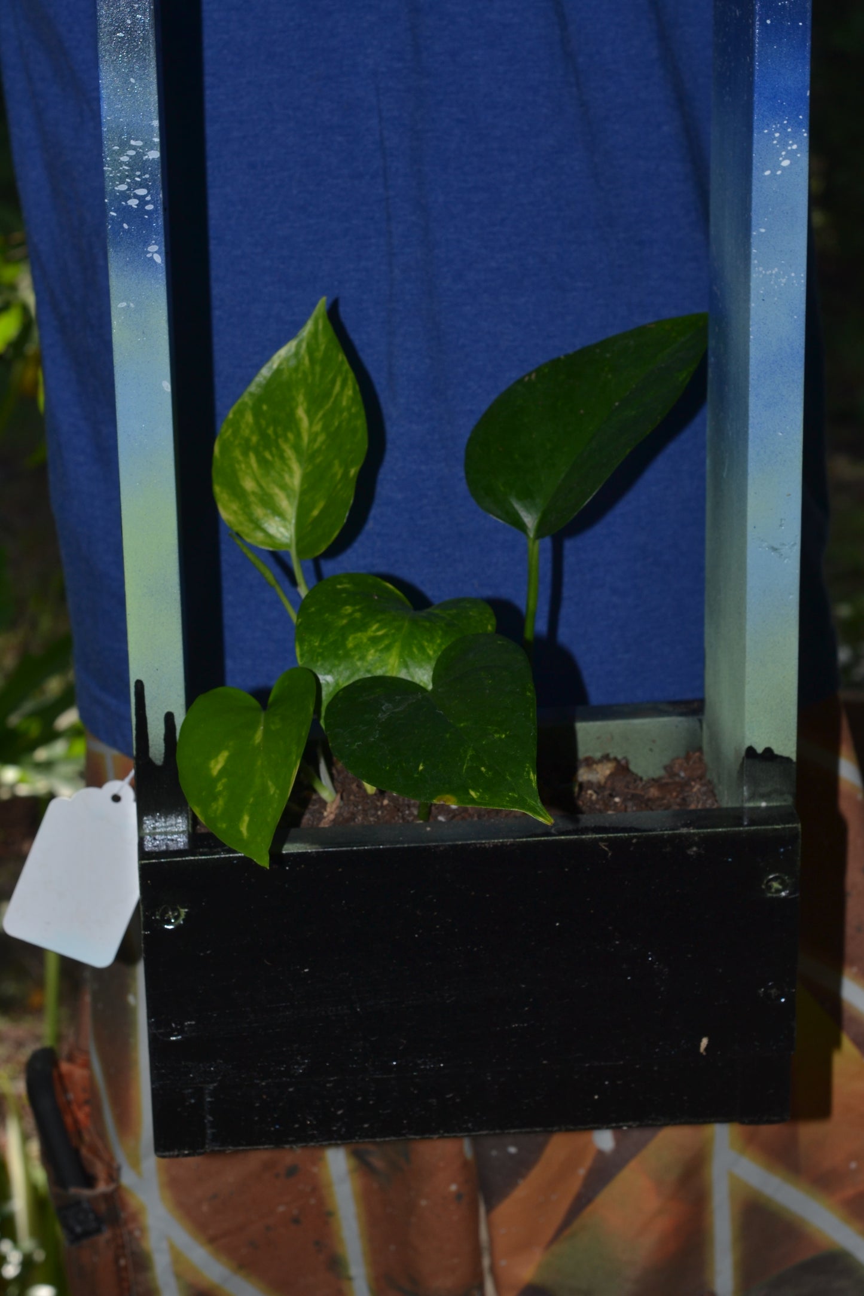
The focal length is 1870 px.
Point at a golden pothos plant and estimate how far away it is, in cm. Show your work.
Location: (360, 622)
Endpoints: (228, 844), (687, 315)
Size in the image = √((687 - 228)² + (844 - 315)²) = 700 px
True size ≈ 24.2 cm
Depth = focal length · true size / size in the image = 1870 · 24.2 / 700 = 64.6 cm
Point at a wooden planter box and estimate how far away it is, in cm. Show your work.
Location: (476, 972)
Endpoints: (149, 1008), (791, 936)
Size in the image = √((791 - 149)² + (1008 - 936)²) = 646 px
True size ≈ 21.7 cm
Depth = focal length · true size / size in the image = 1870 · 21.7 / 646 = 62.8 cm
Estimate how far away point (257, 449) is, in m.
0.669
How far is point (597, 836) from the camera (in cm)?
61.4
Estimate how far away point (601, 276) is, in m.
0.765
